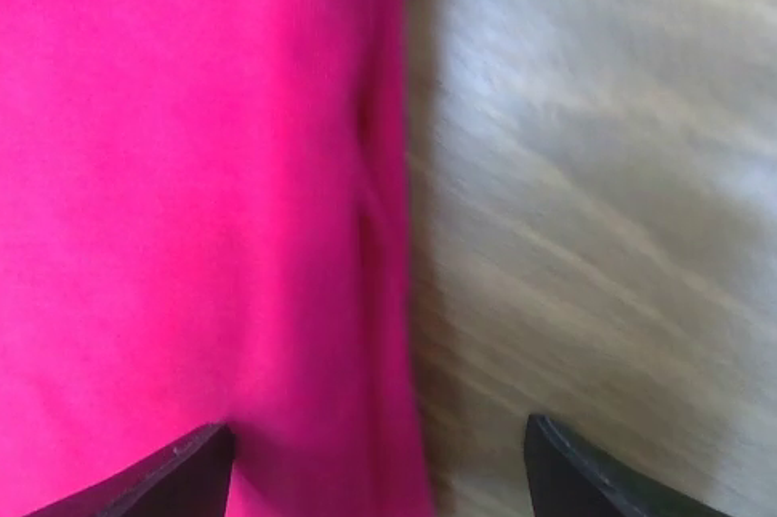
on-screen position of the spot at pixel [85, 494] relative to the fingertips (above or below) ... below
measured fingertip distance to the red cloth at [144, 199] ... 2.9 in
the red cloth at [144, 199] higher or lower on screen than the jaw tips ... higher
